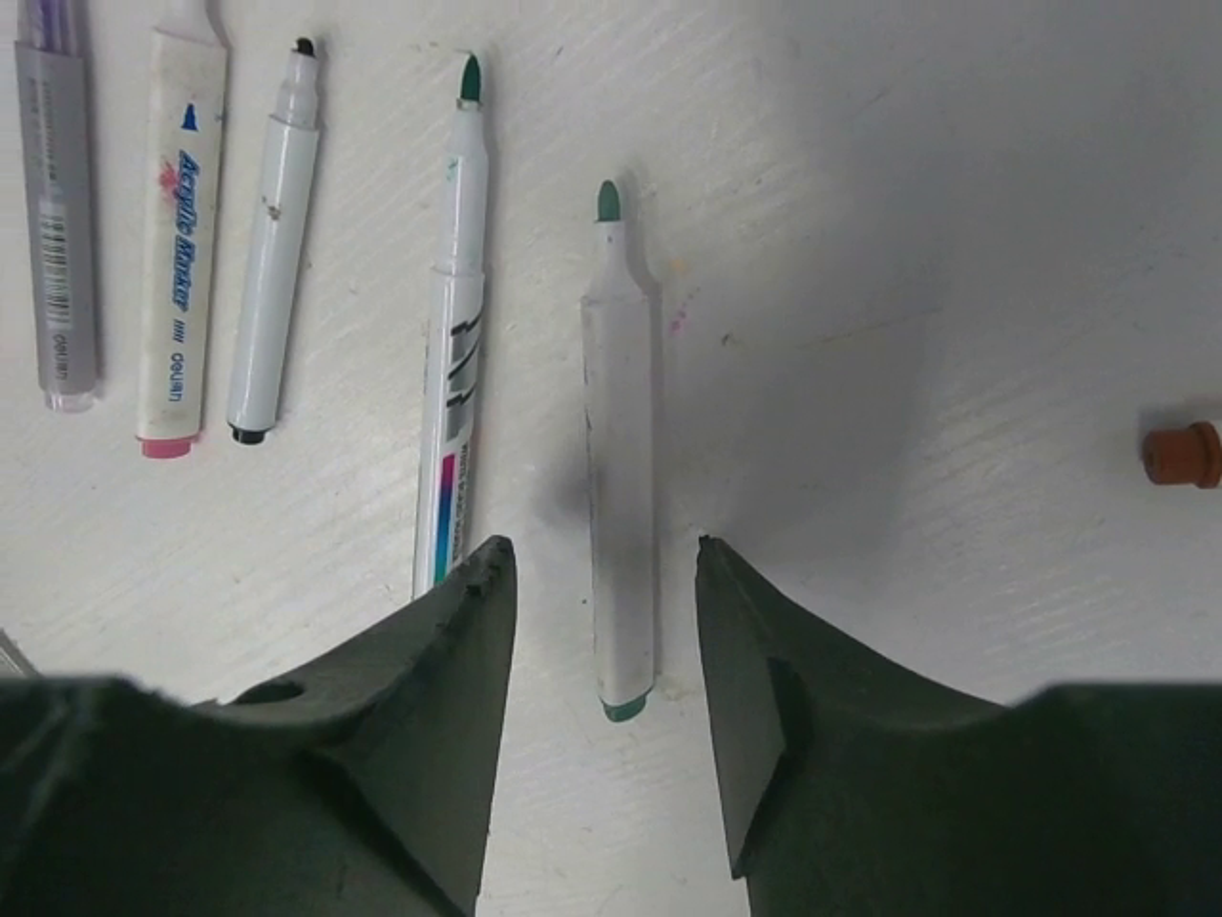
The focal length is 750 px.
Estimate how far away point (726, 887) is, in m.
0.19
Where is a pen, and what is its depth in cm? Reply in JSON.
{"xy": [291, 148], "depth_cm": 13.9}
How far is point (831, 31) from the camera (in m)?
0.11
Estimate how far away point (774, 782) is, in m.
0.08
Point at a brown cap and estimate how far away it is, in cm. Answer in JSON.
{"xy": [1180, 457], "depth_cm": 11.4}
